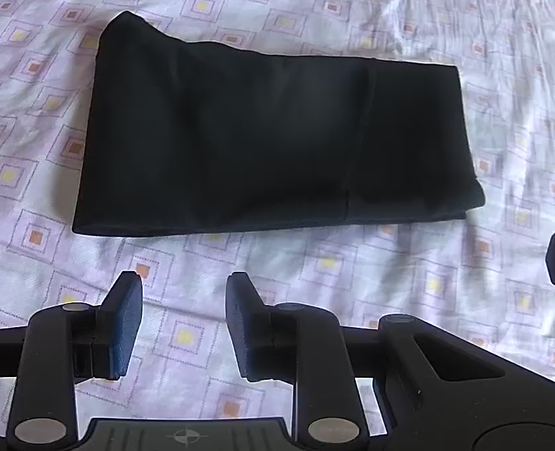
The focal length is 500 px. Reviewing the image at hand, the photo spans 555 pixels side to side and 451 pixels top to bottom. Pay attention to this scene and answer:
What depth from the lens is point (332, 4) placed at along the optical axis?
1.652 feet

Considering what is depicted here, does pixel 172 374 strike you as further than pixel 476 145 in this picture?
No

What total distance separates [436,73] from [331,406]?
1.325 feet

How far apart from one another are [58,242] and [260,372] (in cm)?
29.6

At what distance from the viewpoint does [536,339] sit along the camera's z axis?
14.45 inches

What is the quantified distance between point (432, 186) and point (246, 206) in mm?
148

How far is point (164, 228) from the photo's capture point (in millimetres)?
351

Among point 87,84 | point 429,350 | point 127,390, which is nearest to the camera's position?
point 429,350

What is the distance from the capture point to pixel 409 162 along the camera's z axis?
0.388m

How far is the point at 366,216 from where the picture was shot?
0.373m

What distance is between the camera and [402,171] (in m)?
0.386

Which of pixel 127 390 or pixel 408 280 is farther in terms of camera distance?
pixel 408 280

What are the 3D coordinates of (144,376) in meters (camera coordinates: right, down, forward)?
(-0.089, 0.107, 0.324)

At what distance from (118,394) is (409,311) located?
8.60 inches

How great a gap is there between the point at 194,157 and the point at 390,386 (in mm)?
308

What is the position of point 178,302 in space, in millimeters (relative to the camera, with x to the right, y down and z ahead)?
(-70, 56, 349)

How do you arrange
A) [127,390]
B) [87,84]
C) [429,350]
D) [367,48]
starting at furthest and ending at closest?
[367,48] → [87,84] → [127,390] → [429,350]

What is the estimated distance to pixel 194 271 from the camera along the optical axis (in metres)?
0.359

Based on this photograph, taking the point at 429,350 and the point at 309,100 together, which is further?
the point at 309,100

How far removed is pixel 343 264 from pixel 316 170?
0.074 meters

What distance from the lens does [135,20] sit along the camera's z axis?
1.370 ft

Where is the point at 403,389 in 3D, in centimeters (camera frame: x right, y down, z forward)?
(2.3, 2.9, 8.4)

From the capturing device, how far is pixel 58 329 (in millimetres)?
89
